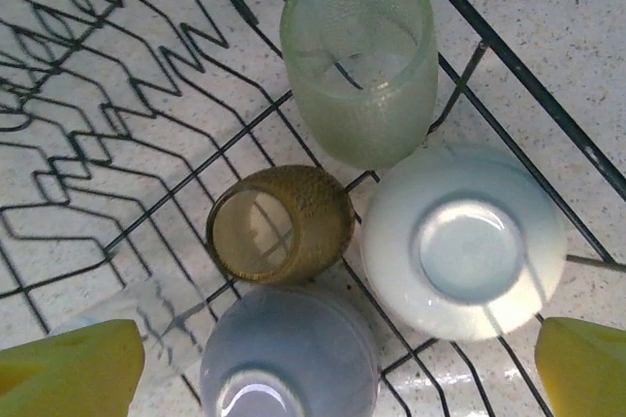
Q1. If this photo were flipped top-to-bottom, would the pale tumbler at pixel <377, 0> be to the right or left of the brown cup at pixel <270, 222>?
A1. Right

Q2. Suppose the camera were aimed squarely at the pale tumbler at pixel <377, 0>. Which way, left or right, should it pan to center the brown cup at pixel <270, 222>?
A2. Left

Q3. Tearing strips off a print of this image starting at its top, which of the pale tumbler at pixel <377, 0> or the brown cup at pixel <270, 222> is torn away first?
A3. The pale tumbler

